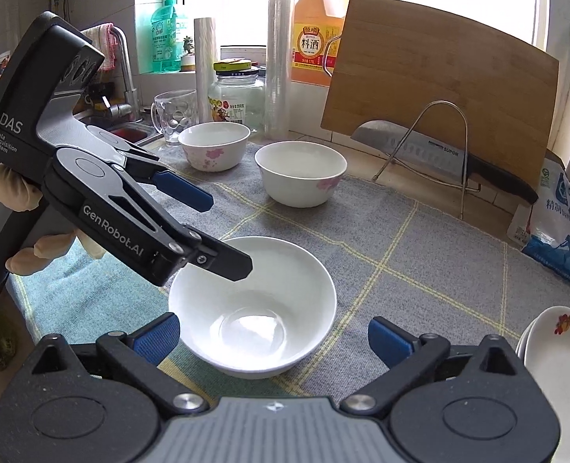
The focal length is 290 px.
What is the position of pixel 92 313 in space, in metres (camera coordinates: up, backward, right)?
(-0.071, -0.215, -0.173)

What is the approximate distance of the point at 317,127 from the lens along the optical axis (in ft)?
1.807

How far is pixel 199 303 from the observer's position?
0.184 metres

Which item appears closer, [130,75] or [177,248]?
[177,248]

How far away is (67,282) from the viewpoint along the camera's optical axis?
0.775 ft

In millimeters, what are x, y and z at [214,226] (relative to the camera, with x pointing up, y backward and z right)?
(5, -321, -79)

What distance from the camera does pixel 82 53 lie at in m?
0.099

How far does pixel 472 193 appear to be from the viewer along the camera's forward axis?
43.3cm

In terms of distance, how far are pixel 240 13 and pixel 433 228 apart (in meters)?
0.745

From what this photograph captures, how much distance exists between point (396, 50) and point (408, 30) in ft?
0.135

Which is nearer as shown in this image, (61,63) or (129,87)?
(61,63)

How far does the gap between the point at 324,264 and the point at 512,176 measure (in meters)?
0.303

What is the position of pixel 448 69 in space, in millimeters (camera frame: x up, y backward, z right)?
(240, -331, 239)

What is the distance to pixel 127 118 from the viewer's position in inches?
25.72

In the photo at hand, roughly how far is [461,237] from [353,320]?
0.694 ft

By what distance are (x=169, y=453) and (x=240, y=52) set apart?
0.823 meters

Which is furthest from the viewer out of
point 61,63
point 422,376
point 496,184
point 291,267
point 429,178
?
point 429,178

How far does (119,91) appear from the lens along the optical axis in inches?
33.31

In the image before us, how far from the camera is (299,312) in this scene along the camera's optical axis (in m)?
0.193

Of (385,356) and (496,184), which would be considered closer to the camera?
(385,356)

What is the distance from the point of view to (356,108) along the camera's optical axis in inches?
16.27

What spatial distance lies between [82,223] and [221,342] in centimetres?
12.1

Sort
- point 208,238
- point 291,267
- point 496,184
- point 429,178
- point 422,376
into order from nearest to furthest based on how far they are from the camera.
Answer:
point 422,376, point 208,238, point 291,267, point 496,184, point 429,178
